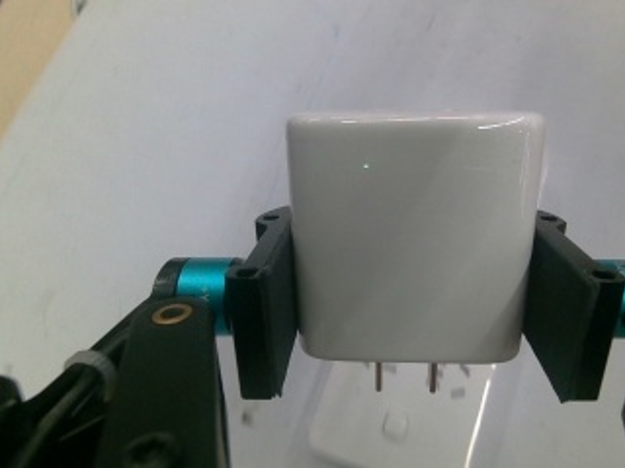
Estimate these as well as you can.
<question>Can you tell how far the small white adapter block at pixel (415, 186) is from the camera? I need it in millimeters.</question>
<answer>About 81 mm from the camera.</answer>
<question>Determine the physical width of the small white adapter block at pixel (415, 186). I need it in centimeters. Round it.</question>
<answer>Somewhere near 5 cm.</answer>
